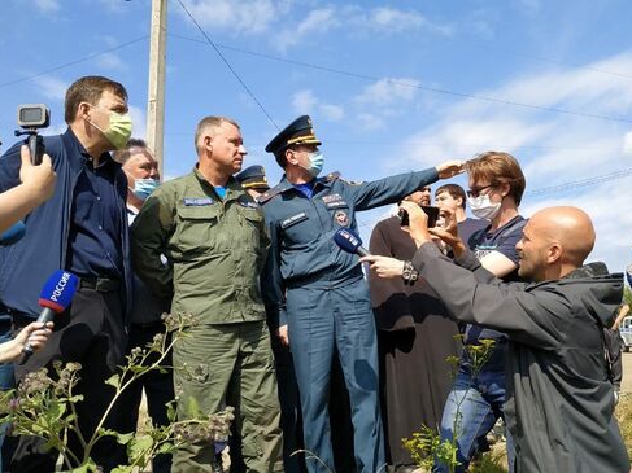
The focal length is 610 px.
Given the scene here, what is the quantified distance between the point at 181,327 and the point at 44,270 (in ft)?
3.38

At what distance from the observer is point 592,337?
2.26 meters

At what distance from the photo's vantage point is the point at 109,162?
11.1 ft

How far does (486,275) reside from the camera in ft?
8.20

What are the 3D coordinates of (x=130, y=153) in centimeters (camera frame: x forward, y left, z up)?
(445, 133, 60)

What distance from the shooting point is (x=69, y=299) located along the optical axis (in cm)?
247

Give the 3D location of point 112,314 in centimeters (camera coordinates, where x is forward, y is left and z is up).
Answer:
(305, 100, -38)

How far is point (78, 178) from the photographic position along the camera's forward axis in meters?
3.13

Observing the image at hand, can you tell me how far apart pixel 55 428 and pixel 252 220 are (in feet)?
7.25

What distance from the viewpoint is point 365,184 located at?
15.3 ft

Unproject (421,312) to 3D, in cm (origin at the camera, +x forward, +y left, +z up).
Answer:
(489, -84, -61)

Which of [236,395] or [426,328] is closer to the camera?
[236,395]

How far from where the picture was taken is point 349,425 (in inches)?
188

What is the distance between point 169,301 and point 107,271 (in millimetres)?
903

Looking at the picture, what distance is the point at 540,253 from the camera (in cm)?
243

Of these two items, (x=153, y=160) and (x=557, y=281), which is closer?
(x=557, y=281)

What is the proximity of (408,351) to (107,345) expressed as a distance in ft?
8.30

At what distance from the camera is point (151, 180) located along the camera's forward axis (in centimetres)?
437

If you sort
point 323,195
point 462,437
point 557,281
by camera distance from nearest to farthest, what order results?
1. point 557,281
2. point 462,437
3. point 323,195

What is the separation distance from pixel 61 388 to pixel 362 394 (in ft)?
8.40

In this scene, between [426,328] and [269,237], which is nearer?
[269,237]

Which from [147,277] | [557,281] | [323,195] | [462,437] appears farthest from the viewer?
[323,195]

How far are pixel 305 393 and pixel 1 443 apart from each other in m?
1.76
